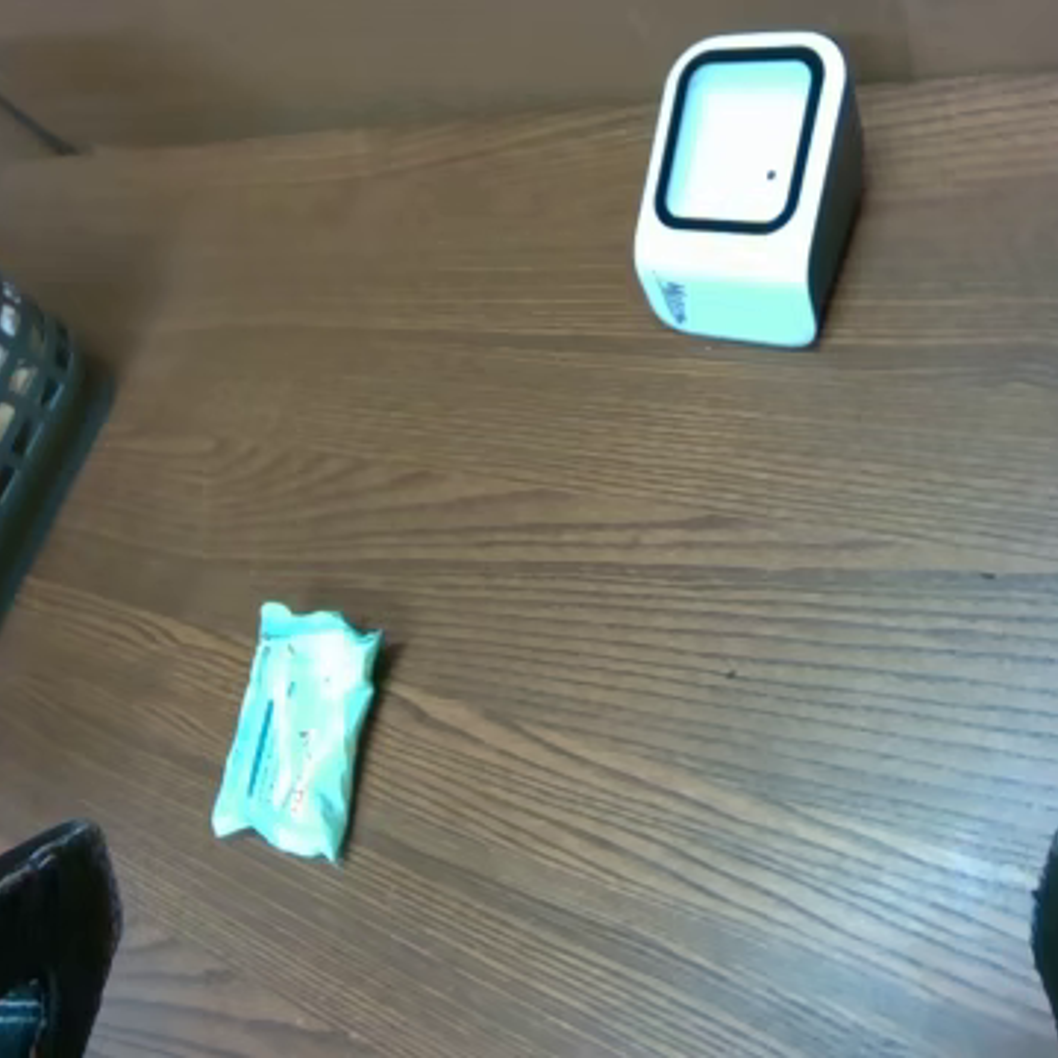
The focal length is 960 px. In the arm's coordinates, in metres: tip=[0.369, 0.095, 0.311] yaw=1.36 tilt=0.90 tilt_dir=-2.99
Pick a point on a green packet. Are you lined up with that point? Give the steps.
Green packet: at (289, 780)
Where the gripper would land if lowered vertically: (915, 908)
Gap right in the picture ~ -0.296 m
Gap up in the picture ~ 0.061 m
Picture right, in the arm's axes = (cos(yaw), sin(yaw)) = (cos(1.36), sin(1.36)) = (0.209, 0.978)
Picture up, in the arm's axes = (-sin(yaw), cos(yaw)) = (-0.978, 0.209)
Move = gap right * picture right + gap up * picture up = -0.296 * (0.209, 0.978) + 0.061 * (-0.978, 0.209) = (-0.122, -0.277) m
New position = tip + move = (0.369, 0.095) + (-0.122, -0.277) = (0.247, -0.182) m
Distance to move = sqrt((-0.122)**2 + (-0.277)**2) = 0.303 m
Lined up (within 0.02 m)? 0.303 >= 0.02, so no
